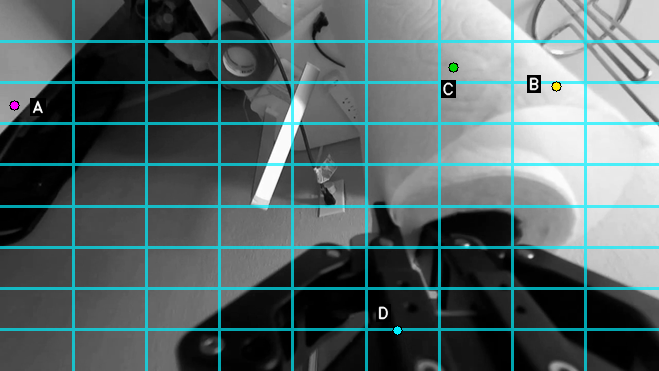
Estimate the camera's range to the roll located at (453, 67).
13.4 cm
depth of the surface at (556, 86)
12.0 cm
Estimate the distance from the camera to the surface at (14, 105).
104.0 cm
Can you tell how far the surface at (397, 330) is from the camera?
7.9 cm
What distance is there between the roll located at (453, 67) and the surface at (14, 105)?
130.2 cm
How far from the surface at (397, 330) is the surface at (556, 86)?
9.4 cm
